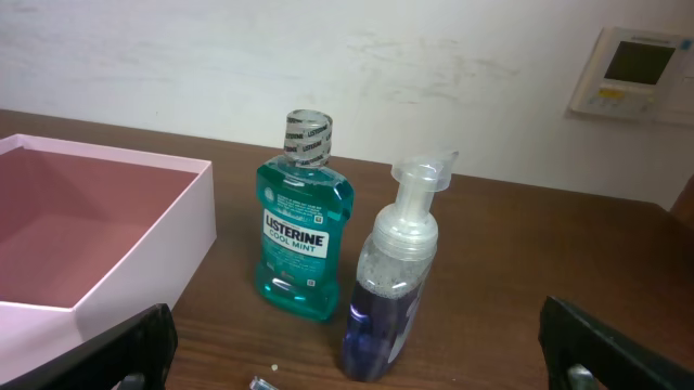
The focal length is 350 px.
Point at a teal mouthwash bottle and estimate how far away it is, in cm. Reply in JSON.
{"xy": [305, 193], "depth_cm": 24.4}
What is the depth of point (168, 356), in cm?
8.6
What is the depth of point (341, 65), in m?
0.552
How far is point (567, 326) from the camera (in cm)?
7.6
